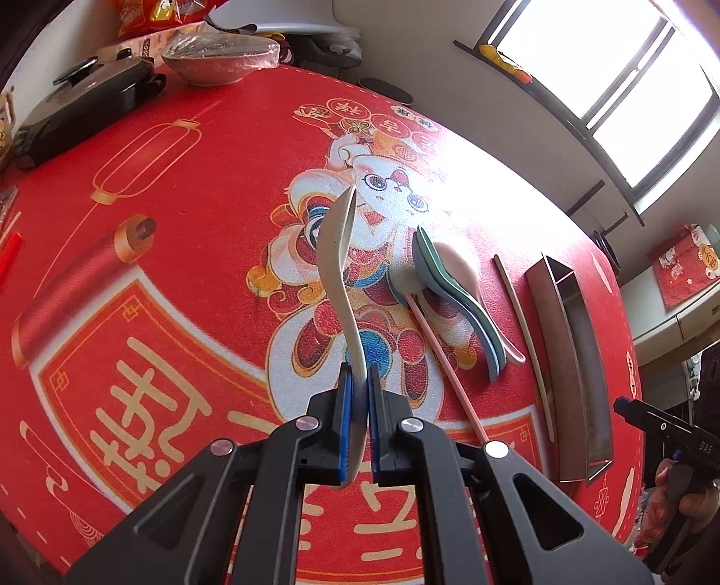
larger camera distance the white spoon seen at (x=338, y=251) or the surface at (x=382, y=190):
the surface at (x=382, y=190)
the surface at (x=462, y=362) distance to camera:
0.216m
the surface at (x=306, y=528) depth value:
0.122m
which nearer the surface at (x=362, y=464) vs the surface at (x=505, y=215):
the surface at (x=362, y=464)
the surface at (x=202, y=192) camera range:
0.203m
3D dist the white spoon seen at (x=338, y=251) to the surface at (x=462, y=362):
0.156m
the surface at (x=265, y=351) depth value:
0.167m
